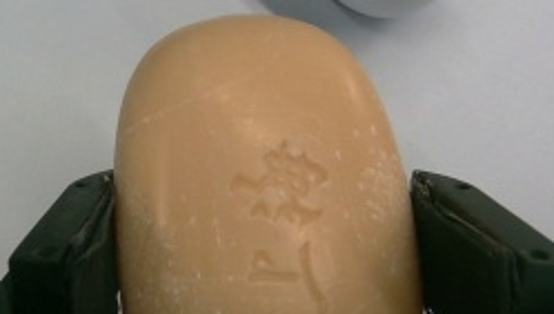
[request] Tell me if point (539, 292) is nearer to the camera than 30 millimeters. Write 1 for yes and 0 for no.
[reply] 0
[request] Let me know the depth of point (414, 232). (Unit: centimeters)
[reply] Approx. 9.2 centimeters
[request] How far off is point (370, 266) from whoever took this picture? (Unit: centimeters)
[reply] Approx. 8.1 centimeters
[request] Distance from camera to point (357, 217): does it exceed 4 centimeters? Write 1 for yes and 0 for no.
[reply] 1
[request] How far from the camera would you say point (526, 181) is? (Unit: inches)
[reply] Approx. 10.0 inches
